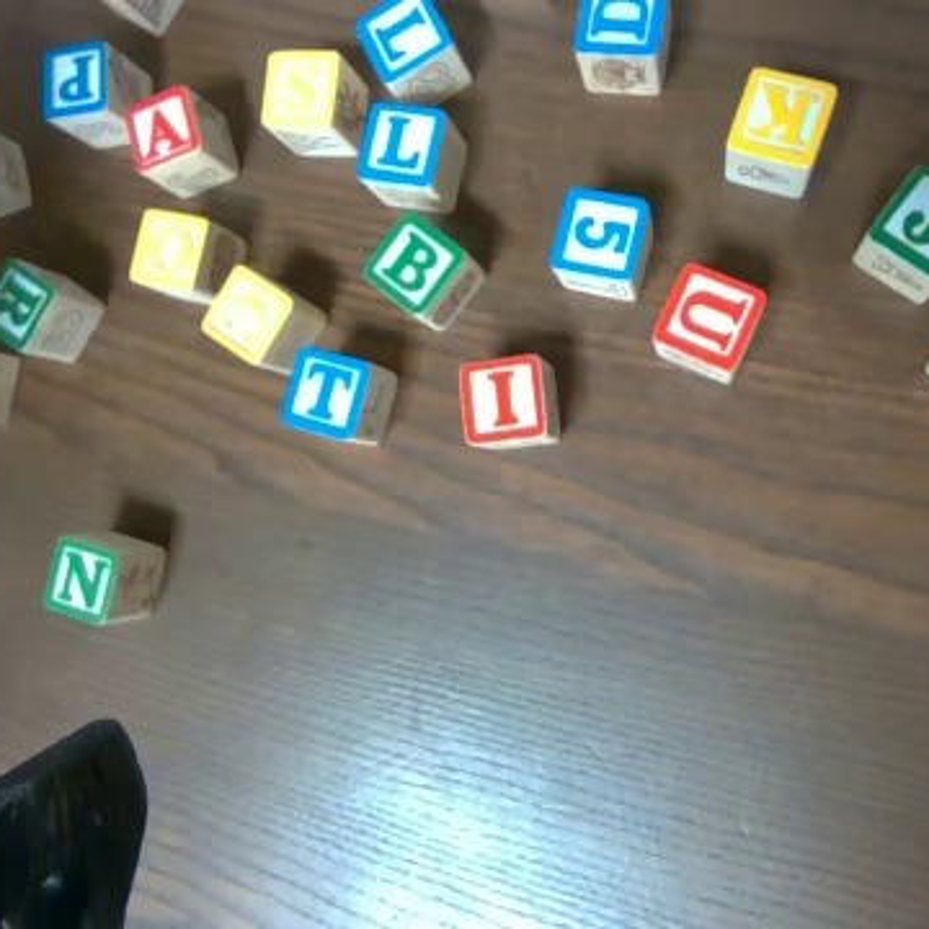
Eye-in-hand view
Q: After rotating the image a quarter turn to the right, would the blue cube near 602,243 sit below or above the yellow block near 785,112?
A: Above
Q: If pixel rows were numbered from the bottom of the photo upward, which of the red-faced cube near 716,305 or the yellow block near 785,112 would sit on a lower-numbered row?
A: The red-faced cube
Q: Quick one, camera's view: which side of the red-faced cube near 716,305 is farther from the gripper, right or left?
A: Right
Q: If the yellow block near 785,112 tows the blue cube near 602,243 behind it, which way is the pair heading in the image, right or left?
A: Right
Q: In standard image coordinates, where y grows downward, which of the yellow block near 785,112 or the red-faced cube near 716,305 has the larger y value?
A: The red-faced cube
